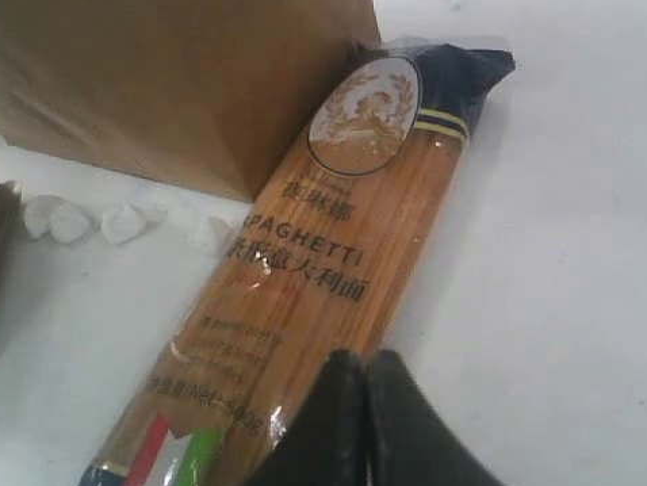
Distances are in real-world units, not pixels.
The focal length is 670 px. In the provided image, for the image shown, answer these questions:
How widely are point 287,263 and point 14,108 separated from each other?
0.632 ft

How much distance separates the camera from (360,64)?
336 millimetres

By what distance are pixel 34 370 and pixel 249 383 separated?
12.3 centimetres

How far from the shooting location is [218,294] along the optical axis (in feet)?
0.891

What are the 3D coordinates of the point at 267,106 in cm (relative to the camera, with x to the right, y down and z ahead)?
(-2.6, -6.4, 31.0)

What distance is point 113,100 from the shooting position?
308 mm

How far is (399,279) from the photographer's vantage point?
0.270m

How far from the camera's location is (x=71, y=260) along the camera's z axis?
34.8cm

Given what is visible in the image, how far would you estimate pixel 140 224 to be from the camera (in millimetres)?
346

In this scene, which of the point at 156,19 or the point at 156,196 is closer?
the point at 156,19

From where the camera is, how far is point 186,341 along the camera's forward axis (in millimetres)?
261

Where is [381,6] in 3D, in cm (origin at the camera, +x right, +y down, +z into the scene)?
(3.7, -15.2, 42.5)

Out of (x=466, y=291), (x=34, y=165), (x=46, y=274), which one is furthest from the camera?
(x=34, y=165)

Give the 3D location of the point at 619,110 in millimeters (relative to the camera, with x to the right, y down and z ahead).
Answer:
(139, -62, 308)

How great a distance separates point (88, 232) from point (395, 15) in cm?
22.4

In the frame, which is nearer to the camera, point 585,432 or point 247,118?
point 585,432

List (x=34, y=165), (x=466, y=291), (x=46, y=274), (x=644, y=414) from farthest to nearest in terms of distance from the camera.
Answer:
(x=34, y=165)
(x=46, y=274)
(x=466, y=291)
(x=644, y=414)

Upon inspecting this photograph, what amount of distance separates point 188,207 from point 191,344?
109 mm

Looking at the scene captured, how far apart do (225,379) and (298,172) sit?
0.345ft

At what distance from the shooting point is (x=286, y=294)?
26.5 cm

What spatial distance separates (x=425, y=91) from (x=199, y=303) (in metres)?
0.140

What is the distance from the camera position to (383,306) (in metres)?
0.263
